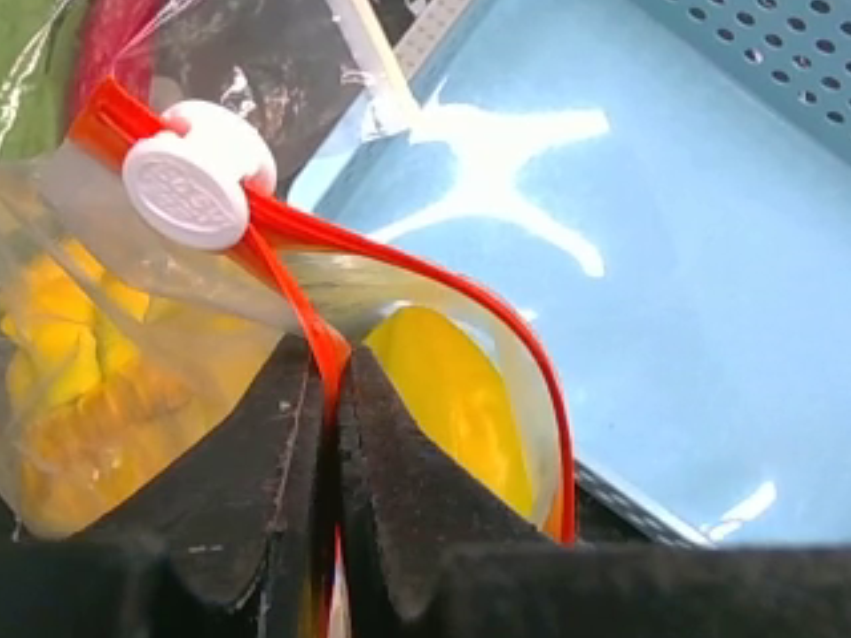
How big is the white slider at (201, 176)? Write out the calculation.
Real size ≈ 1.4 cm
Edges: (159, 134), (246, 220)
Apparent size = √((246 - 159)² + (220 - 134)²) = 122 px
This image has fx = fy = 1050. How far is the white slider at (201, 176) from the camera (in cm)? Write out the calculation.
Distance = focal length · real size / apparent size = 1050 · 1.4 / 122 = 12.0 cm
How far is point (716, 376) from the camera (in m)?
0.433
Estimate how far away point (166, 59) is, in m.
0.386
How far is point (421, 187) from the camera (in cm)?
43.1
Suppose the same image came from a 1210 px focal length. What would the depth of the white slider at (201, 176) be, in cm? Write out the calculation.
Distance = focal length · real size / apparent size = 1210 · 1.4 / 122 = 13.9 cm
